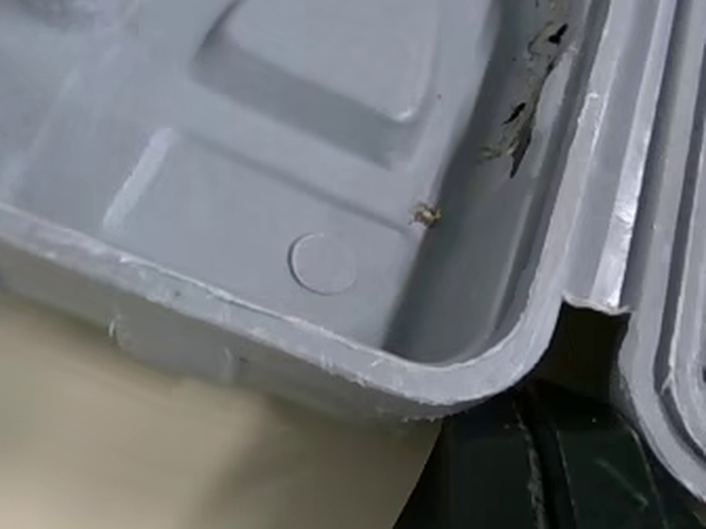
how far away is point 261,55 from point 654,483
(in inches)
2.5 inches
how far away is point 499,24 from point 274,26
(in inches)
1.3 inches
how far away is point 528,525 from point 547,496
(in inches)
0.2 inches
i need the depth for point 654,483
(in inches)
2.7 inches
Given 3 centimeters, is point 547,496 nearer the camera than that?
no
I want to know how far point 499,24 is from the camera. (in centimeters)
11.6 centimeters
